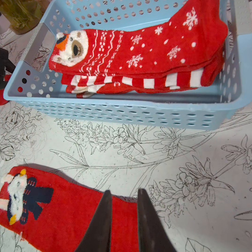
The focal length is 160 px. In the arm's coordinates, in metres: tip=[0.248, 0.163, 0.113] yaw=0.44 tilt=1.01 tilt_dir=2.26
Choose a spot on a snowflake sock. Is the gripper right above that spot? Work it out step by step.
Snowflake sock: at (146, 52)
Spot straight below the gripper: (157, 201)
Error right in the image ≈ 0.011 m, ignoring height (the point only appears left of the landing spot because of the viewpoint)
Error up in the image ≈ 0.156 m
Image right, in the arm's axes = (cos(yaw), sin(yaw)) = (cos(0.44), sin(0.44)) = (0.905, 0.426)
Image up, in the arm's axes = (-sin(yaw), cos(yaw)) = (-0.426, 0.905)
Move = error right · image right + error up · image up = 0.011 · (0.905, 0.426) + 0.156 · (-0.426, 0.905) = (-0.057, 0.146) m
Target = tip + move = (0.248, 0.163) + (-0.057, 0.146) = (0.191, 0.309) m
Length of the move = √((-0.057)² + 0.146²) = 0.157 m
Lined up (within 0.02 m)? 0.157 ≥ 0.02, so no
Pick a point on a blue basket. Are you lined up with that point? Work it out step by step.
Blue basket: at (122, 107)
Spot straight below the gripper: (157, 201)
Error right in the image ≈ -0.016 m
Error up in the image ≈ 0.081 m
Image right, in the arm's axes = (cos(yaw), sin(yaw)) = (cos(0.44), sin(0.44)) = (0.905, 0.426)
Image up, in the arm's axes = (-sin(yaw), cos(yaw)) = (-0.426, 0.905)
Move = error right · image right + error up · image up = -0.016 · (0.905, 0.426) + 0.081 · (-0.426, 0.905) = (-0.049, 0.066) m
Target = tip + move = (0.248, 0.163) + (-0.049, 0.066) = (0.199, 0.229) m
Length of the move = √((-0.049)² + 0.066²) = 0.082 m
Lined up (within 0.02 m)? 0.082 ≥ 0.02, so no
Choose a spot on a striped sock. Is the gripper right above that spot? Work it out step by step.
Striped sock: at (146, 82)
Spot straight below the gripper: (157, 201)
Error right in the image ≈ 0.004 m
Error up in the image ≈ 0.128 m
Image right, in the arm's axes = (cos(yaw), sin(yaw)) = (cos(0.44), sin(0.44)) = (0.905, 0.426)
Image up, in the arm's axes = (-sin(yaw), cos(yaw)) = (-0.426, 0.905)
Move = error right · image right + error up · image up = 0.004 · (0.905, 0.426) + 0.128 · (-0.426, 0.905) = (-0.051, 0.118) m
Target = tip + move = (0.248, 0.163) + (-0.051, 0.118) = (0.197, 0.281) m
Length of the move = √((-0.051)² + 0.118²) = 0.129 m
Lined up (within 0.02 m)? 0.129 ≥ 0.02, so no
